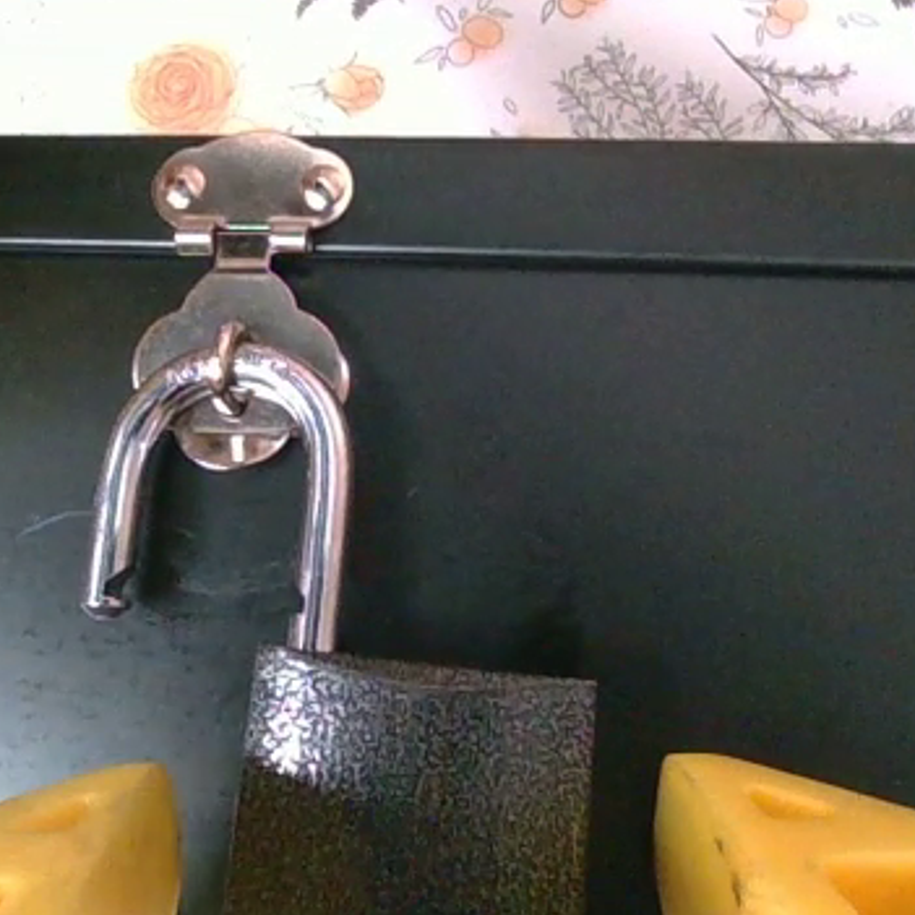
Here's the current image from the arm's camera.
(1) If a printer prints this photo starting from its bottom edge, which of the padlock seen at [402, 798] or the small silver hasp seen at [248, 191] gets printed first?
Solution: the padlock
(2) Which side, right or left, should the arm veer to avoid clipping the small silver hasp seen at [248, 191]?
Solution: right
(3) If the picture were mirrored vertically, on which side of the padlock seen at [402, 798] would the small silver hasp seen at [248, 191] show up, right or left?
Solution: left
